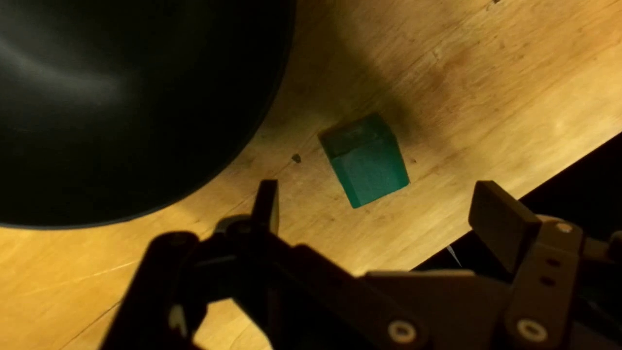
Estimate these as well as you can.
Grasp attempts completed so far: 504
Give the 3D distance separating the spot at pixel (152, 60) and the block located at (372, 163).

Roughly 12.7 cm in a straight line.

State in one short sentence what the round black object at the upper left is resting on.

It is resting on a wooden surface.

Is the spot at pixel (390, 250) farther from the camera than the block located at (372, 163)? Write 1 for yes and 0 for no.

1

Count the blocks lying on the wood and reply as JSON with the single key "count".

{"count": 1}

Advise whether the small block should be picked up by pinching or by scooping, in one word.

Pinching

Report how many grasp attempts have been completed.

504 grasp attempts

